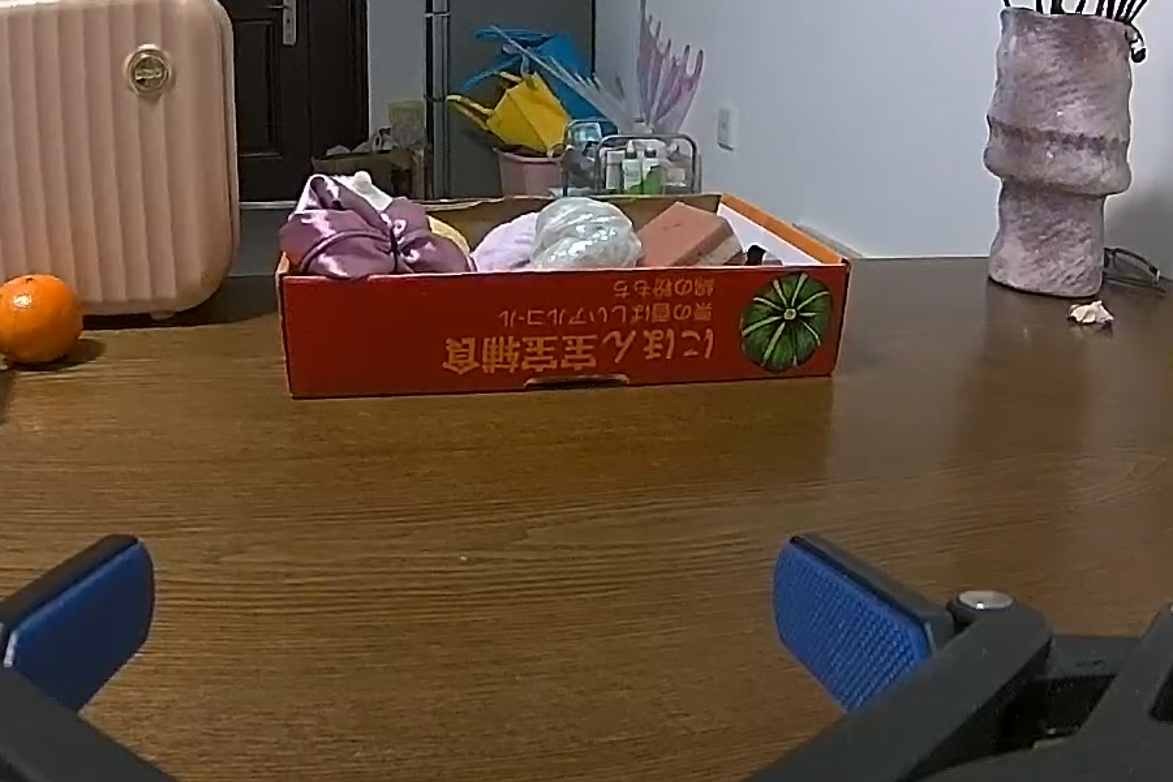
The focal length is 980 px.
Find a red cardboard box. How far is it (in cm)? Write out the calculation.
Position in the image: (561, 333)
Edges: (280, 308), (848, 281)
Span in the image = √((848 - 280)² + (308 - 281)²) = 569 px
Real span ≈ 32.7 cm
Distance from the camera = focal length · real span / span in the image = 980 · 32.7 / 569 = 56.3 cm
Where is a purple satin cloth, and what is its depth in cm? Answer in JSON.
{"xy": [349, 241], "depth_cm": 52.5}
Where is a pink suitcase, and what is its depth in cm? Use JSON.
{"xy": [30, 144], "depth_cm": 61.3}
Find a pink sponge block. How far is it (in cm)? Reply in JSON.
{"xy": [688, 228], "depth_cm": 59.2}
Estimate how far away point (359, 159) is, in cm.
447.0
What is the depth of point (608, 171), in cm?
223.4
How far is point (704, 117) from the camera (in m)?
2.24
